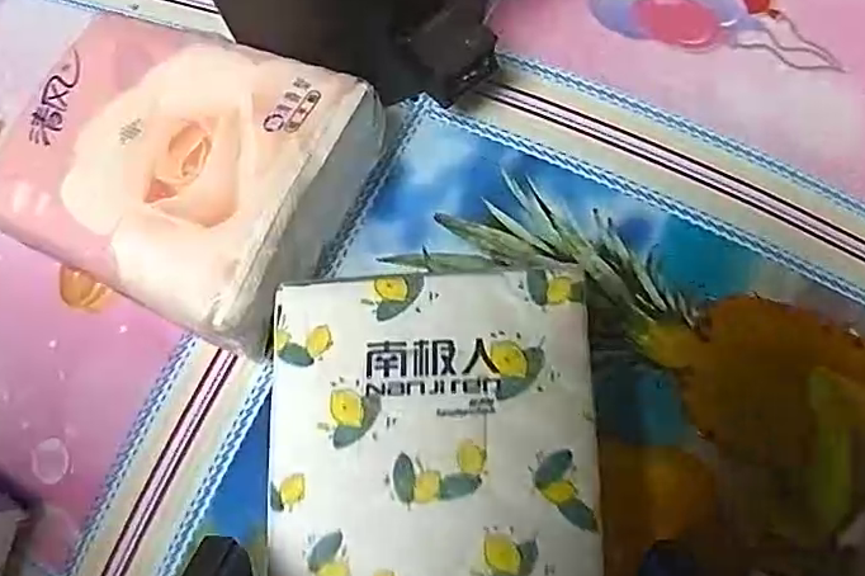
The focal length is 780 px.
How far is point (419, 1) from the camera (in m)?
0.139
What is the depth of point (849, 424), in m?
0.138
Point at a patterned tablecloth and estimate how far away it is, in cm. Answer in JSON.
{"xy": [770, 83], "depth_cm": 15.9}
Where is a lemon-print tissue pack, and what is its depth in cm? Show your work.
Pixel: (435, 489)
Endpoints: (268, 503), (599, 492)
Size in pixels = sqrt((599 - 268)^2 + (503 - 492)^2) = 331 px
Actual size: about 5.3 cm
Depth = focal length * actual size / size in pixels = 780 * 5.3 / 331 = 12.5 cm
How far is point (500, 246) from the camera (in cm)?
15.5
